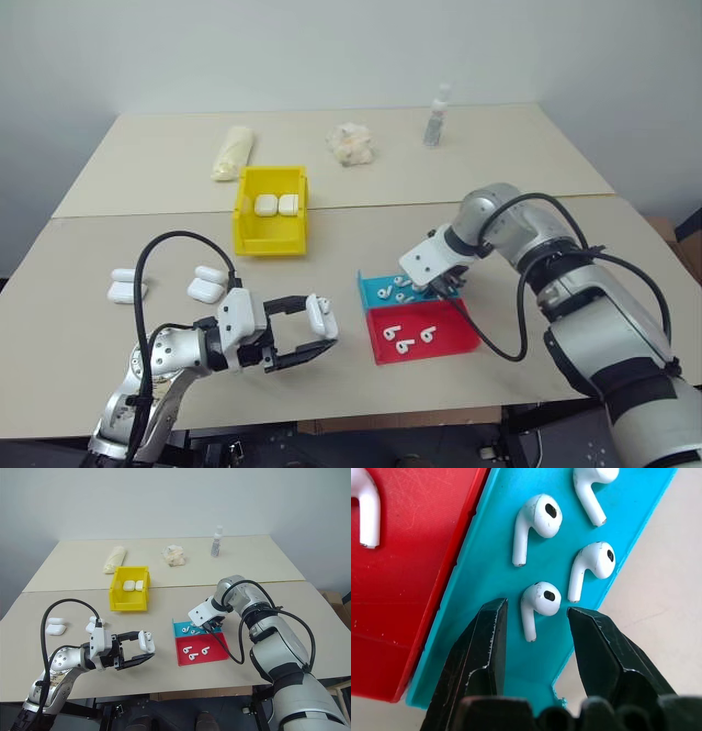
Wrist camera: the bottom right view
[request] How far into the scene is the shallow teal plastic tray at pixel [489, 577], counting from the camera, in mm? Leave out the unit.
[reply] 94
[request] What distance is point [427, 631] from the camera at, in mm? Leave out the unit.
[reply] 71
[request] dist the shallow teal plastic tray at pixel [489, 577] to point [675, 608], in mm? Leave out the unit.
[reply] 106
